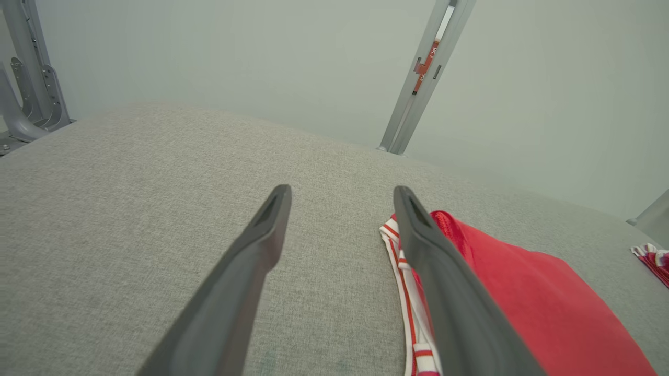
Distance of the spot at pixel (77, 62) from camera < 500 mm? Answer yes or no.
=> No.
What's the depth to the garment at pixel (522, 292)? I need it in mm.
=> 197 mm.
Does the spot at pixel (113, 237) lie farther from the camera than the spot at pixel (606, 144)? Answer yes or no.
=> No.
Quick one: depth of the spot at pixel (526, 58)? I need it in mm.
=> 608 mm.
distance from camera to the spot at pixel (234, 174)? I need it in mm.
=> 285 mm.
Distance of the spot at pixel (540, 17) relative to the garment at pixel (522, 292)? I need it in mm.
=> 671 mm.
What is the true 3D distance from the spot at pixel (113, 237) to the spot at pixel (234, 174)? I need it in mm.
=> 122 mm.
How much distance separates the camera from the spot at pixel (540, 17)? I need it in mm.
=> 559 mm.
